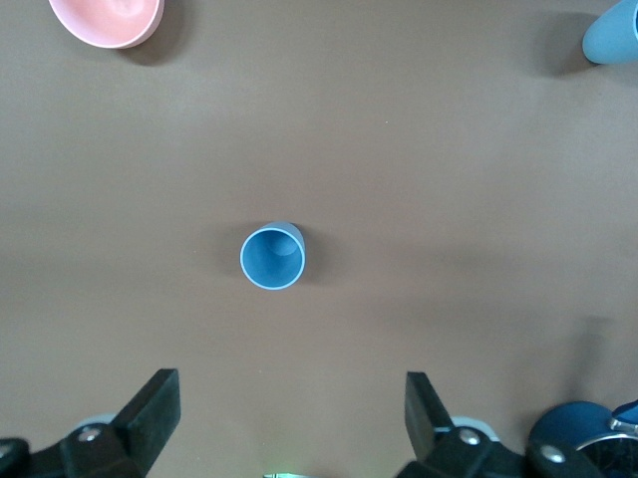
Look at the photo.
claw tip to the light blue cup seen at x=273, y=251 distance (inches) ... 16.4
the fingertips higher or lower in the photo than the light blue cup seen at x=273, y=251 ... lower
